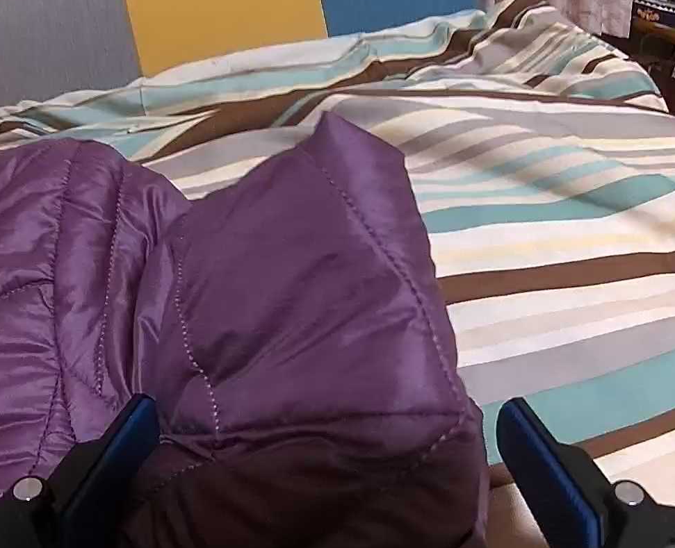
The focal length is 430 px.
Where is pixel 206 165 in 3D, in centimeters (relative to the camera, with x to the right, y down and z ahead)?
(-9.6, -8.0, 29.6)

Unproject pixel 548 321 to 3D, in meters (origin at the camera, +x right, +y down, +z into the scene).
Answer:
(0.088, 0.019, 0.163)

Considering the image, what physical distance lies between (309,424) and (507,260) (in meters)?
0.136

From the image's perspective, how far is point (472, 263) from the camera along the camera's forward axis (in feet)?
0.637

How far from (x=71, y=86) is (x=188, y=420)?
884mm

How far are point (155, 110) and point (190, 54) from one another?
15.5cm

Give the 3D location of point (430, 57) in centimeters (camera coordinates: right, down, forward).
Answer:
(17.8, -41.3, 72.6)

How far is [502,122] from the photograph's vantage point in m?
0.248

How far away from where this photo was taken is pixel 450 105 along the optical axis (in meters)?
0.297

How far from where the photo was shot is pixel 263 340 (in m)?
0.116

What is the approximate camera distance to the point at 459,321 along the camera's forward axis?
0.169 metres

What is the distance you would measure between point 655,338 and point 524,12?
29.54 inches

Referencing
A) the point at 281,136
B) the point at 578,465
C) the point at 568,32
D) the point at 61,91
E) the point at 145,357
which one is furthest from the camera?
the point at 61,91

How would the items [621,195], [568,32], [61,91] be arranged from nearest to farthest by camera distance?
[621,195] < [568,32] < [61,91]

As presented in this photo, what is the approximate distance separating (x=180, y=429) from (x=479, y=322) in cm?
12.0

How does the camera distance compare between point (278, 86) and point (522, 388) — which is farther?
point (278, 86)

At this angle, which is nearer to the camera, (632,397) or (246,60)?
(632,397)

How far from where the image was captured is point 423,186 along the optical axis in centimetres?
24.5

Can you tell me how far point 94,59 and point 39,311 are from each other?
82.1 cm

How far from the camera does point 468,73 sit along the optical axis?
2.206 ft

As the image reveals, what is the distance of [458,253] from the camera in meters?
0.201

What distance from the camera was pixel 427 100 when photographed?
0.297 m

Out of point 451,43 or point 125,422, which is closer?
point 125,422
